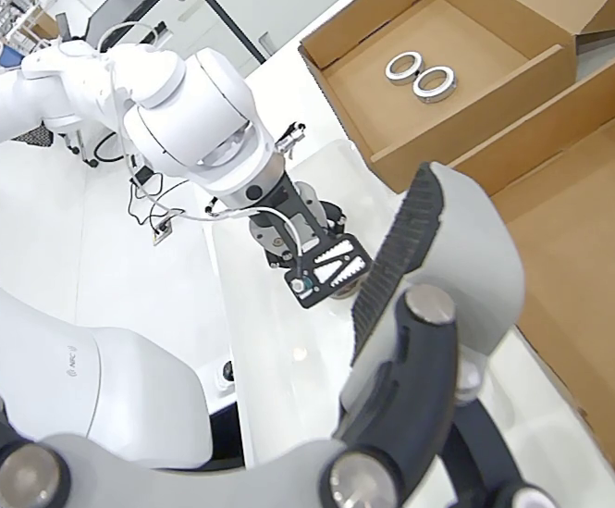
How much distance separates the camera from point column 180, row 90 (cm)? 32.9 cm
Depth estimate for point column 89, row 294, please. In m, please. 2.387 m
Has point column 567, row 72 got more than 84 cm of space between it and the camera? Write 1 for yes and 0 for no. 0
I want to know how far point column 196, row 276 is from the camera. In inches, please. 74.5 in
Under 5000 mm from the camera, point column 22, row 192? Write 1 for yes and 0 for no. 1
